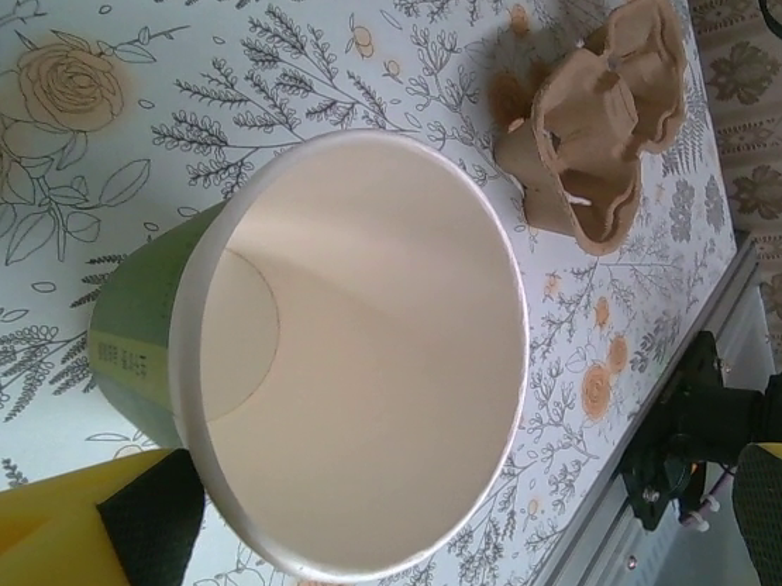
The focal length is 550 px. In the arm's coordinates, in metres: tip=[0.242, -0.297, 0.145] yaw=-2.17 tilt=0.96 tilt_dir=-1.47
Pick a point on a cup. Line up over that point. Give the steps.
Cup: pixel (352, 355)
Where the gripper would land: (176, 406)
Gap right in the image ~ 0.038 m
Gap up in the image ~ 0.016 m
Image right, in the arm's axes = (cos(yaw), sin(yaw)) = (cos(-2.17), sin(-2.17)) = (-0.564, -0.826)
Image up, in the arm's axes = (-sin(yaw), cos(yaw)) = (0.826, -0.564)
Move = gap right * image right + gap up * image up = 0.038 * (-0.564, -0.826) + 0.016 * (0.826, -0.564) = (-0.008, -0.040) m
New position = tip + move = (0.242, -0.297) + (-0.008, -0.040) = (0.234, -0.337) m
Distance to move = sqrt((-0.008)**2 + (-0.040)**2) = 0.041 m
Lined up to begin with (within 0.02 m)? 0.041 >= 0.02, so no
